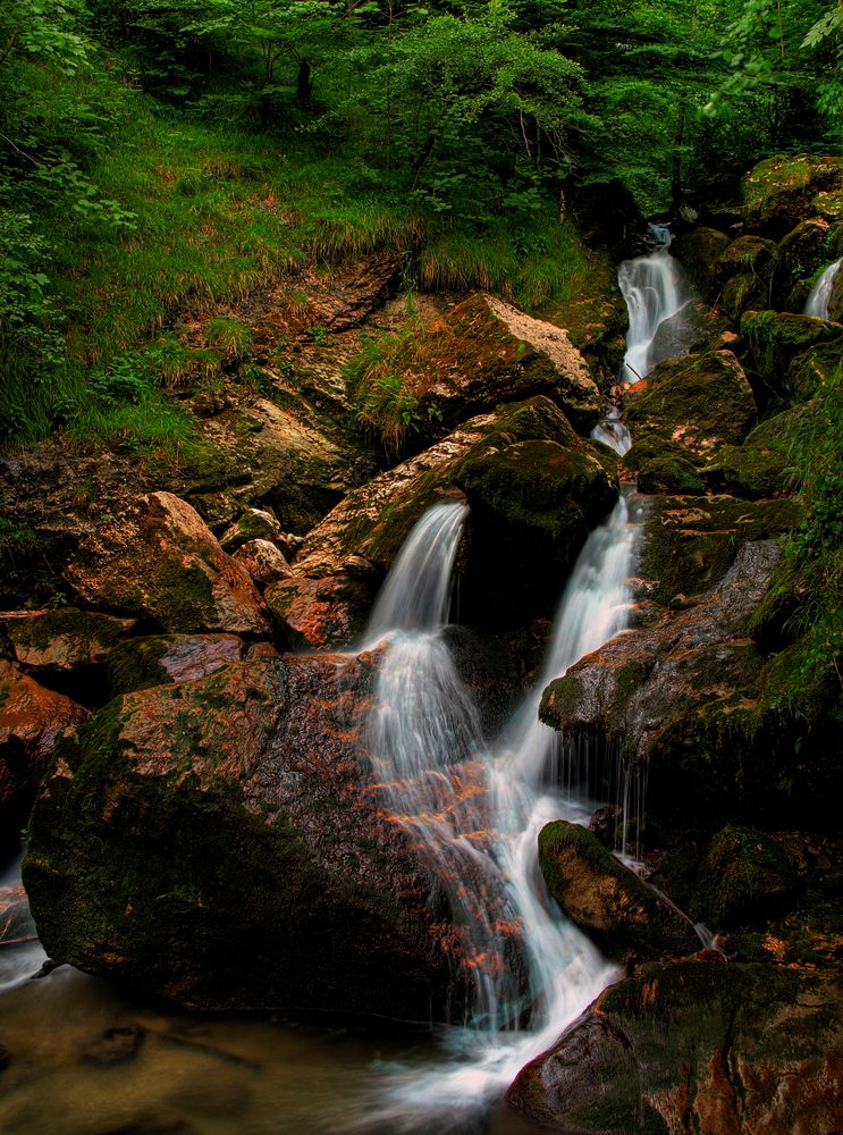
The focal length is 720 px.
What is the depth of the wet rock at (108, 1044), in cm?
360.9
